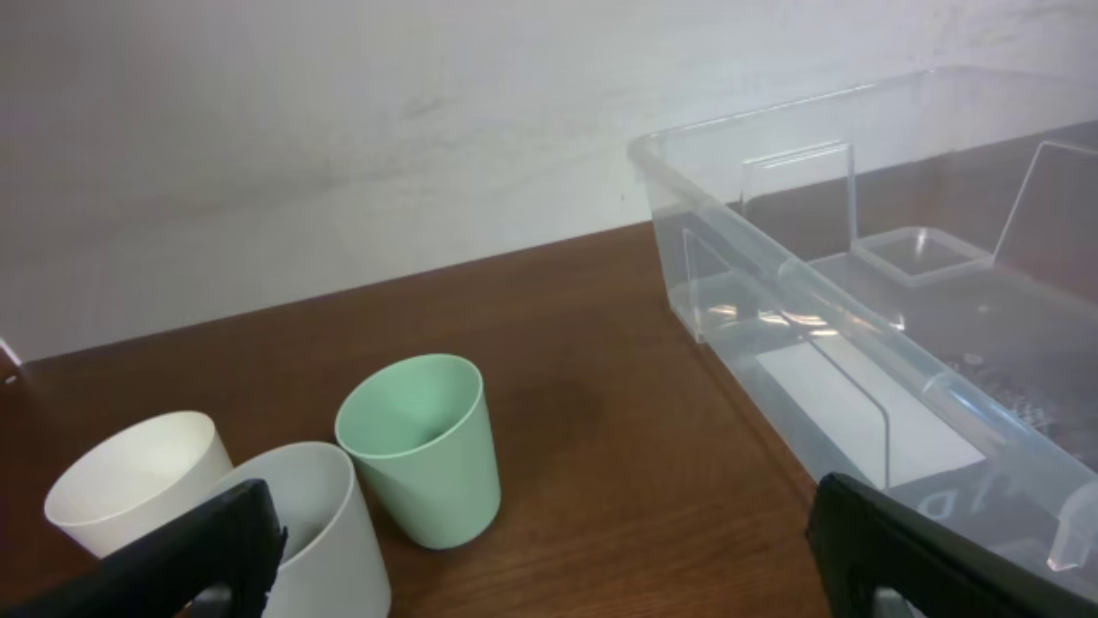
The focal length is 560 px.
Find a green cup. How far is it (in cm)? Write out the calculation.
Pixel: (414, 430)
Edge pixels: (381, 370), (492, 521)
Apparent span = √((492 - 381)² + (521 - 370)²) = 187 px
Physical span ≈ 10.2 cm
Distance from the camera = focal length × physical span / apparent span = 560 × 10.2 / 187 = 30.5 cm
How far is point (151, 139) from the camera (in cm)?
54.2
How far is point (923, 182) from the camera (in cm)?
47.4
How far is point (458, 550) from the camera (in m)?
0.301
